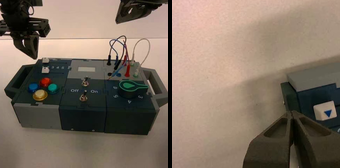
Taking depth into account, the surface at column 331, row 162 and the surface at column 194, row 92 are nine inches apart.
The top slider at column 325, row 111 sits five inches from the camera.
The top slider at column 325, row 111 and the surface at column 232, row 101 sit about six inches from each other.
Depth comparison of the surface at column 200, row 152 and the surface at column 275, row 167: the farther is the surface at column 200, row 152.
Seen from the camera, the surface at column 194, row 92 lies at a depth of ten inches.
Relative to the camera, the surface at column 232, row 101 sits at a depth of ten inches.
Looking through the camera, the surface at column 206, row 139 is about ten inches away.
